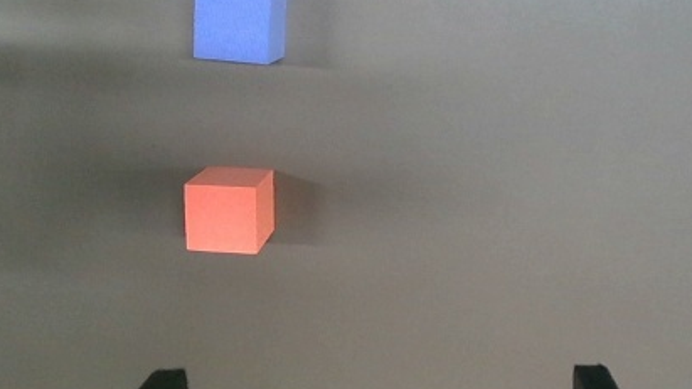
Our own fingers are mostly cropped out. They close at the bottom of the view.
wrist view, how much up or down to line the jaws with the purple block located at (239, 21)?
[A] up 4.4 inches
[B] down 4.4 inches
[A]
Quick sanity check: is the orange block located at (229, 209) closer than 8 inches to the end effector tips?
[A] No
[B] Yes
[A]
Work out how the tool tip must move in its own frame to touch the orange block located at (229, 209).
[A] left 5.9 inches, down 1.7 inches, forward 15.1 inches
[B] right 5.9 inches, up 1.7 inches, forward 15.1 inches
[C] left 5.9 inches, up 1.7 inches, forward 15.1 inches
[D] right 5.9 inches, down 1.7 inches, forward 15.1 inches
[A]
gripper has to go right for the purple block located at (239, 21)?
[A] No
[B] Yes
[A]
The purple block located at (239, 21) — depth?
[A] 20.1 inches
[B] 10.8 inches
[A]
